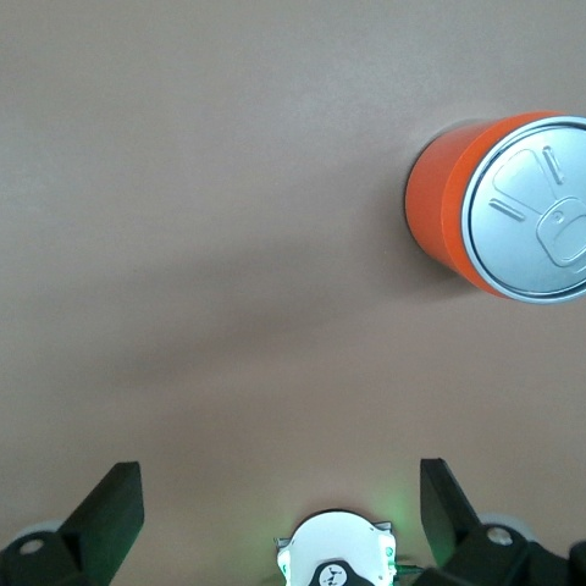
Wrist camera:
vertical offset of the can at (525, 202) from the tool axis in the end effector's frame in inches?
Answer: 4.4 in up.
Right or left: which way to slide the gripper toward the can at (525, 202)?
Answer: Right.
What is the remaining forward travel for the fingers to reach the can at (525, 202) in inches?
Answer: 10.2 in.
